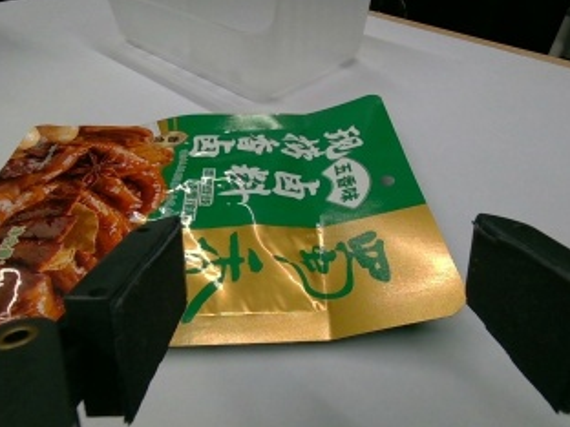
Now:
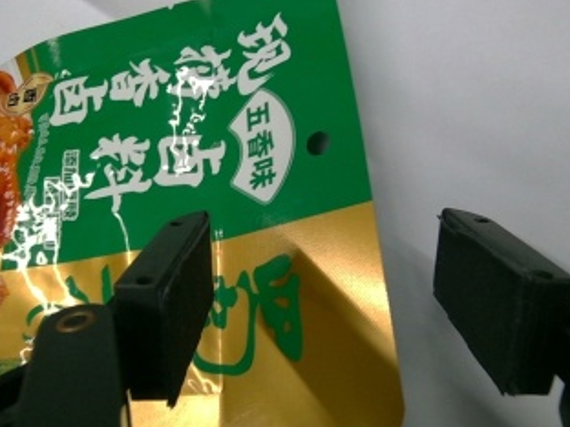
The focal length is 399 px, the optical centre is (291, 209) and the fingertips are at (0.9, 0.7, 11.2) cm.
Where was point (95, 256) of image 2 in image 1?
[225, 226]
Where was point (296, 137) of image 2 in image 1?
[372, 178]
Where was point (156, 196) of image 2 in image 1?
[273, 199]
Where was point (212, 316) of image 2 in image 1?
[317, 267]
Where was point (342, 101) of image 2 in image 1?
[400, 164]
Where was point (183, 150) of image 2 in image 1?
[290, 180]
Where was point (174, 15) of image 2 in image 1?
[279, 118]
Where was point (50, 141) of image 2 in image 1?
[189, 163]
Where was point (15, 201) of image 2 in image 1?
[162, 189]
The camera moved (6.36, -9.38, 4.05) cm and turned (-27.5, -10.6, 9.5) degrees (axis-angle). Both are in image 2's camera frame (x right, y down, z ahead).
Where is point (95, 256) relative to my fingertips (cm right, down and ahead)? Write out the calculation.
In image 1: (225, 226)
Lens distortion: small
With the camera's turn undone = (225, 226) rotated by (27.5, 10.6, -9.5) degrees = (285, 30)
Shift in y = 30 - 256 = -226 px
Pixels from centre = 30 - 209 = -179 px
Depth = (focal length * move down - pixels from centre * move ahead) / shift = (399 * (-9.38) - (-179) * 4.05) / (-226) = (-3742.62 - (-724.95)) / (-226) = -3017.67 / (-226) = 13.4 cm
Right of the camera = (x - centre x) * depth / focal length = (95 - 291) * 13.4 / 399 = -6.6 cm
Down from the camera = (y - centre y) * depth / focal length = (256 - 209) * 13.4 / 399 = 1.6 cm
From the fingertips = (right, down, depth) - fingertips = (-6.6, 1.6, 13.4) - (0.9, 0.7, 11.2) = (-7.5, 0.9, 2.2) cm
Between the fingers? no
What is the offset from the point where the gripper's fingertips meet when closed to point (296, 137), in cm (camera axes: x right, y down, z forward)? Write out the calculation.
In image 1: (372, 178)
Lens distortion: small
With the camera's turn undone = (372, 178) rotated by (27.5, 10.6, -9.5) degrees = (451, -74)
Shift in y = -74 - 137 = -211 px
Pixels from centre = -74 - 209 = -283 px
Depth = (focal length * move down - pixels from centre * move ahead) / shift = (399 * (-9.38) - (-283) * 4.05) / (-211) = (-3742.62 - (-1146.15)) / (-211) = -2596.47 / (-211) = 12.3 cm
Right of the camera = (x - centre x) * depth / focal length = (296 - 291) * 12.3 / 399 = 0.2 cm
Down from the camera = (y - centre y) * depth / focal length = (137 - 209) * 12.3 / 399 = -2.2 cm
From the fingertips = (right, down, depth) - fingertips = (0.2, -2.2, 12.3) - (0.9, 0.7, 11.2) = (-0.7, -2.9, 1.1) cm
Between the fingers? no
